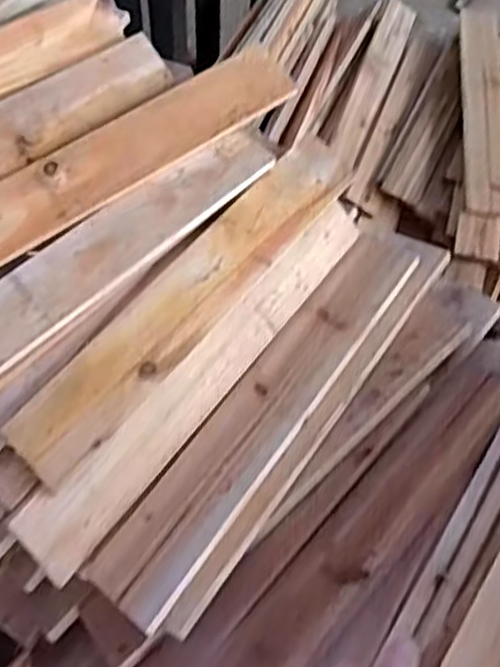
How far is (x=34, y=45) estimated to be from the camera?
0.776 m

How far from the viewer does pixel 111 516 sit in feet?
2.408

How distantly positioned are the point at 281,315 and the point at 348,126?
66.9 cm

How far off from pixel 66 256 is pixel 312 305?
0.288m

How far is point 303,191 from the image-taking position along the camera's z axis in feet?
2.759

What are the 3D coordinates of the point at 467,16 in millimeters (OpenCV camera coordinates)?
(443, -637, 1405)

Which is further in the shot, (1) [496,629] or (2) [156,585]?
(2) [156,585]

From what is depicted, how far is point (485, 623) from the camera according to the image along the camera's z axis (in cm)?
61.2

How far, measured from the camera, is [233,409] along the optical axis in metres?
0.787

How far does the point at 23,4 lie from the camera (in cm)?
76.0

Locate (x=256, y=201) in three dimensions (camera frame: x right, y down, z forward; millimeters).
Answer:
(7, -152, 821)

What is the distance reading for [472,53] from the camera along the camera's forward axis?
138.3 centimetres

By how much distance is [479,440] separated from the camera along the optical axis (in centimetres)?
75.2

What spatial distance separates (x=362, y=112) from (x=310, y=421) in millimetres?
814

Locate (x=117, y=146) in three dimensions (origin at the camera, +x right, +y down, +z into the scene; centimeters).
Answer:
(-14.9, -21.0, 78.6)

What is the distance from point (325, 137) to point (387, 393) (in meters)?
0.702

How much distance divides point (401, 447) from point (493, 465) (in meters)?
0.102

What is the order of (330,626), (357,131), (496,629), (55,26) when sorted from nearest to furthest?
(496,629), (330,626), (55,26), (357,131)

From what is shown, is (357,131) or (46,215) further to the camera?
(357,131)

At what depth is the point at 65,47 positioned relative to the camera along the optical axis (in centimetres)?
79.9

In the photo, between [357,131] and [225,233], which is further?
[357,131]

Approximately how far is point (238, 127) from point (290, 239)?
0.147 m

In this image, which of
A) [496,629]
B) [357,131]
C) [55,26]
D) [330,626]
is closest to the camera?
[496,629]
